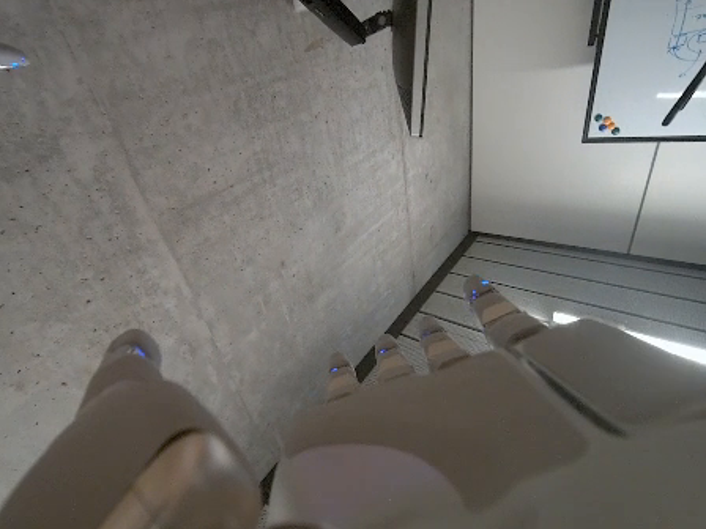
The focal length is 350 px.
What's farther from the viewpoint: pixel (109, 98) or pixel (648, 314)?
pixel (648, 314)

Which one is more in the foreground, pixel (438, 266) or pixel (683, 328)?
pixel (683, 328)

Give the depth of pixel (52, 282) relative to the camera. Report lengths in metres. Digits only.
0.70

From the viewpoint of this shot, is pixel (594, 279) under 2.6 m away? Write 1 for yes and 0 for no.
1

